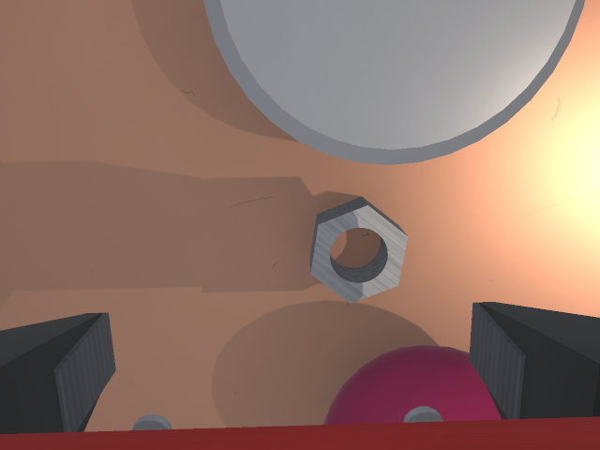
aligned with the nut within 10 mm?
no
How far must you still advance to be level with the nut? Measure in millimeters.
About 37 mm, forward only.
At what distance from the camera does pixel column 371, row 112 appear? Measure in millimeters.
Pixel column 371, row 112 sits about 112 mm away.
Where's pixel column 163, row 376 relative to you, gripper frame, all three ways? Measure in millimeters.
The fingertips need to go 43 mm to the left, 38 mm down and 46 mm forward.
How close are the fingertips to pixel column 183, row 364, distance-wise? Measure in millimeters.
Pixel column 183, row 364 is 67 mm away.
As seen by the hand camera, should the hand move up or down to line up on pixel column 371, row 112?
Camera frame says up.
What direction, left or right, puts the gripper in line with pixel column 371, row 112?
I'm going with right.
